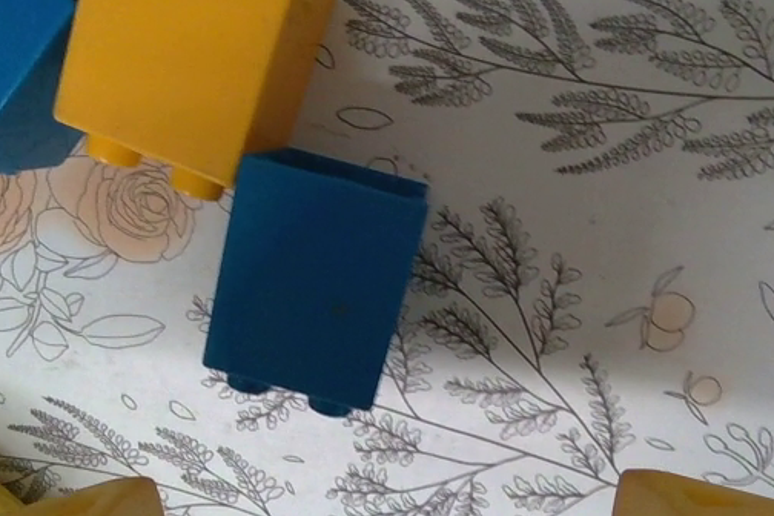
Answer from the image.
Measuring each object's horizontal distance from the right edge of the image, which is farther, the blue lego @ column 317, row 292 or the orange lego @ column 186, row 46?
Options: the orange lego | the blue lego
the orange lego

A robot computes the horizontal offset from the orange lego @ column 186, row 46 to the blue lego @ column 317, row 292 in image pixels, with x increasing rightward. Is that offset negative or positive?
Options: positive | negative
positive

